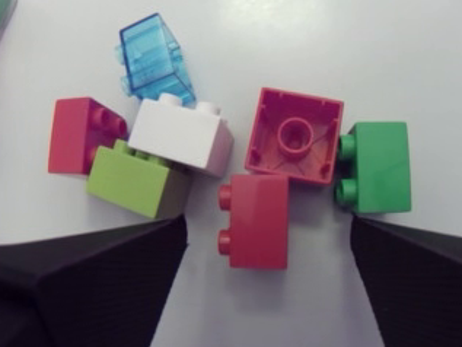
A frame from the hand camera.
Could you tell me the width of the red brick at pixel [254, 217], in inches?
0.8 in
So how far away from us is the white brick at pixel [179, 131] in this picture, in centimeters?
11.4 cm
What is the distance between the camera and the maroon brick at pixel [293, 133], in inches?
5.0 in
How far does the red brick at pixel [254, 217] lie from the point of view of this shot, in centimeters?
10.6 cm
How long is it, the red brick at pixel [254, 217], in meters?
0.031 m
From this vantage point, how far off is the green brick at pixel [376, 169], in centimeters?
10.7 cm
